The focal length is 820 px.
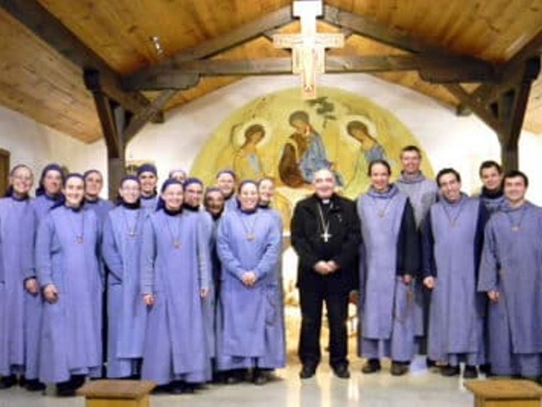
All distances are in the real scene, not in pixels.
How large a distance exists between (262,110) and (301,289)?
22.4 feet

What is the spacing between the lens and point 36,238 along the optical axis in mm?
6152

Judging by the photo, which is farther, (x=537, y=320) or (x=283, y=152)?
(x=283, y=152)

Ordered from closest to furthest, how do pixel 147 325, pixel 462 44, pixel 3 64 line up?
pixel 147 325
pixel 3 64
pixel 462 44

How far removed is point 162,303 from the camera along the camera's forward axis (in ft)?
20.2

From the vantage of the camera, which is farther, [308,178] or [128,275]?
[308,178]

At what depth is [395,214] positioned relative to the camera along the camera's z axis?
681 cm

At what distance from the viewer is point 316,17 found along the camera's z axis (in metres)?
9.76

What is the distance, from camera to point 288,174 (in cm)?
1305

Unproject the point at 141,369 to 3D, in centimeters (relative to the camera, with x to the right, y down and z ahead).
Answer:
(-97, 125, 615)

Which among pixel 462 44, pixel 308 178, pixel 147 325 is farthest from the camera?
pixel 308 178

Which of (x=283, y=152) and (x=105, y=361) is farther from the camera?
(x=283, y=152)

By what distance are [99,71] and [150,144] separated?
401 centimetres

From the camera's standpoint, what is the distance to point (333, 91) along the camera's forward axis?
43.2ft

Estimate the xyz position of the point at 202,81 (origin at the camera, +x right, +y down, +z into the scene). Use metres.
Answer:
(-1.08, -1.90, 12.74)

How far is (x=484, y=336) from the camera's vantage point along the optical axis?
6.72 metres

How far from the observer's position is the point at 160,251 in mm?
6185

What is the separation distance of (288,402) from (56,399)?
5.66 feet

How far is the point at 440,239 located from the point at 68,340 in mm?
3078

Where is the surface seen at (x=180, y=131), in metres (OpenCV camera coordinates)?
(-1.48, -1.17, 13.35)

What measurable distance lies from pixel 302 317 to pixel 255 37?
476cm

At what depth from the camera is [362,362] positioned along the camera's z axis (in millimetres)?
7577

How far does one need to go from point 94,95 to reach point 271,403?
16.8ft
